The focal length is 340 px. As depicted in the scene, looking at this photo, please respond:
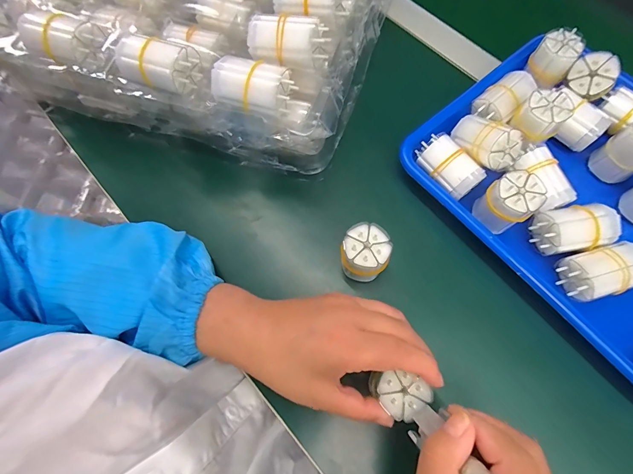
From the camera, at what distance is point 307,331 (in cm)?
22.3

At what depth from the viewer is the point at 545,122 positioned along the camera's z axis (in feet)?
0.995

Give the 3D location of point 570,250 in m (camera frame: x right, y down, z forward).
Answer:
(0.220, 0.012, 0.294)

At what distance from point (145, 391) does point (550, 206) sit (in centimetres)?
35.5

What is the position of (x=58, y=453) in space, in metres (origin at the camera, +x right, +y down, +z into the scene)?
(-0.129, 0.109, 0.170)

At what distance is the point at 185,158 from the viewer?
396 millimetres

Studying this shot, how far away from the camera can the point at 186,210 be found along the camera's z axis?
1.453ft

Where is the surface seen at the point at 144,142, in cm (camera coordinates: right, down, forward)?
(-19.8, -10.9, 39.0)

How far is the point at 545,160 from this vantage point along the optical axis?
30.8cm

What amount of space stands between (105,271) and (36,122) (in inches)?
20.70

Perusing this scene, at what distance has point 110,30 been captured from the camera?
12.20 inches

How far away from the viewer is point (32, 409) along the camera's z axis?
0.564ft

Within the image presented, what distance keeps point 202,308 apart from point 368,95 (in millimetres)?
395

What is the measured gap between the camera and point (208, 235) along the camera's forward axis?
1.448 ft

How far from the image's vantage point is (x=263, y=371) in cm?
23.9

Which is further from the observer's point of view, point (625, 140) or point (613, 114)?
point (613, 114)

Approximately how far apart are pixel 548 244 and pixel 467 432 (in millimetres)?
195

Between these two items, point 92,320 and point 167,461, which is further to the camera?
point 92,320

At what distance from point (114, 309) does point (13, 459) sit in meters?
0.106

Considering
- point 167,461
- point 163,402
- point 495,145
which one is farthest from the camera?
point 495,145

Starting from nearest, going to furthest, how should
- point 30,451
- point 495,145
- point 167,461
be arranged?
point 30,451 → point 167,461 → point 495,145

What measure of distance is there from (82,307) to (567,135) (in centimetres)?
45.5

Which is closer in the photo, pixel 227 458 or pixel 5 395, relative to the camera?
pixel 5 395
